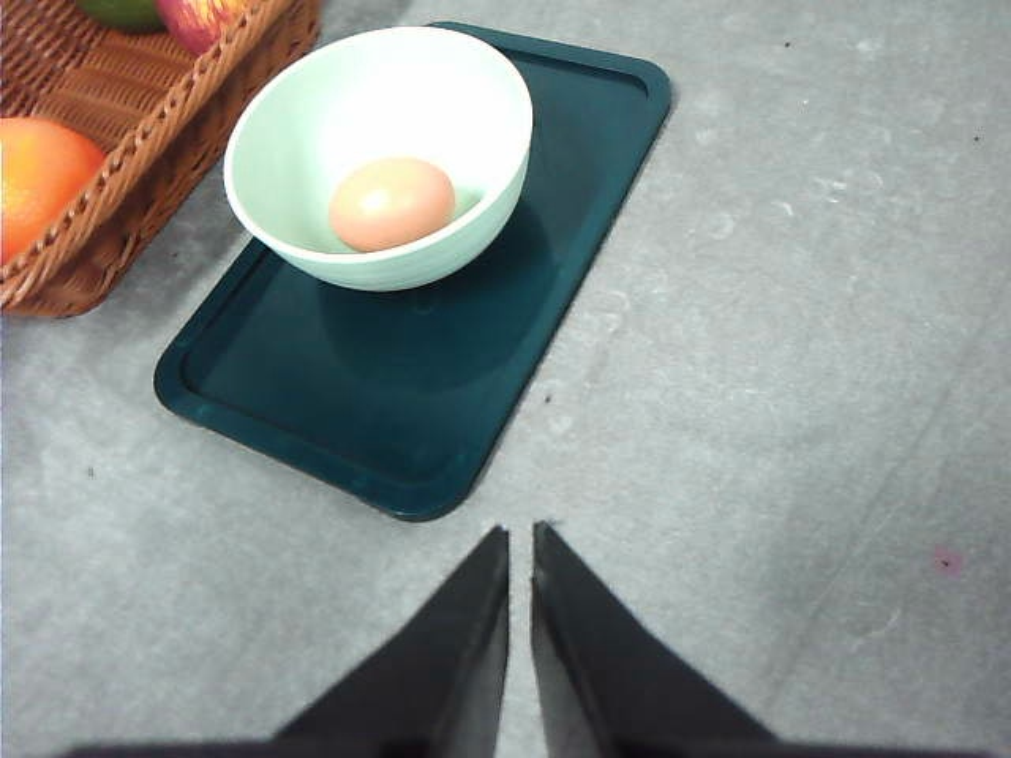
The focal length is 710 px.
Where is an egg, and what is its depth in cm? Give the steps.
Pixel: (395, 201)
Edge pixels: (331, 221), (451, 181)
Apparent span = sqrt((451 - 331)^2 + (221 - 181)^2) = 126 px
Physical span ≈ 5.8 cm
Depth = focal length * physical span / apparent span = 710 * 5.8 / 126 = 32.7 cm
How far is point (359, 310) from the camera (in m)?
0.337
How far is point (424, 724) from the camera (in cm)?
6.9
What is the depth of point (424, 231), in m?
0.316
